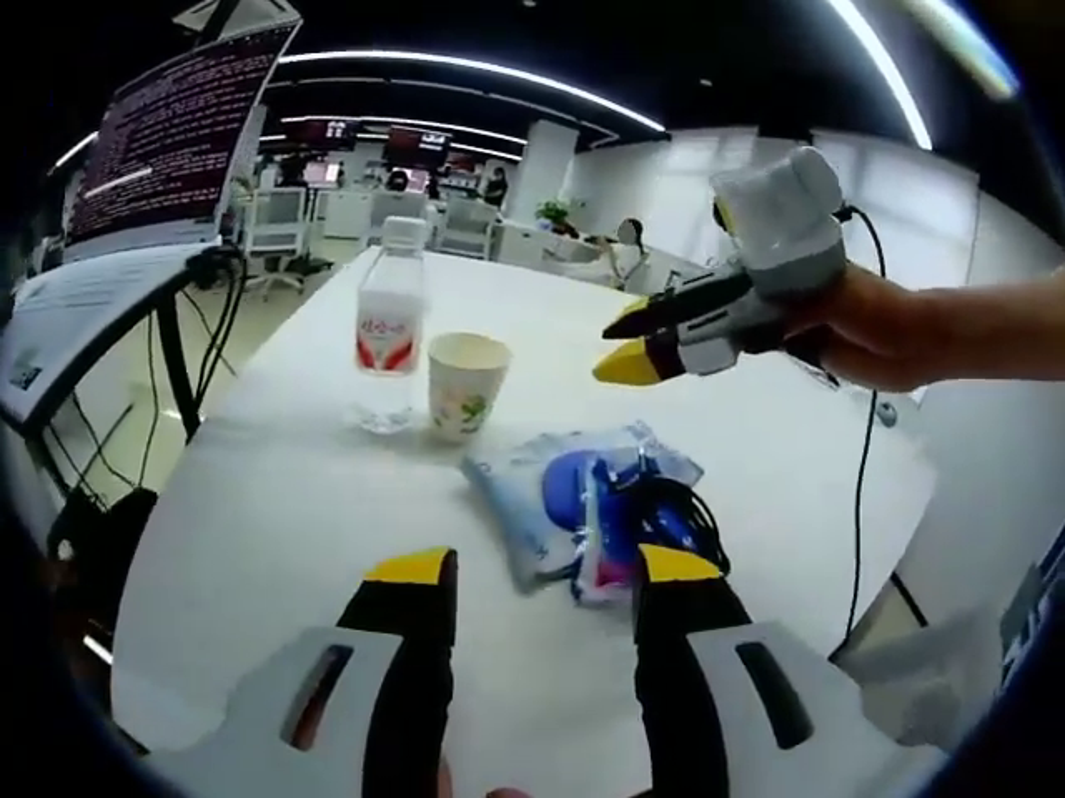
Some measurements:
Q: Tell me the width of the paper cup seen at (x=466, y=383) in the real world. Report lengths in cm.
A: 5.6 cm
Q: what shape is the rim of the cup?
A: round, like a circle
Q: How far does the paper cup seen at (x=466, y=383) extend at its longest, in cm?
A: 9.5 cm
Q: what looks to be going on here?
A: someone seems to be using hand-held grippers to handle the things on a table.
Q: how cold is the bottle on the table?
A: can't tell, a photo doesn't show its temperature.
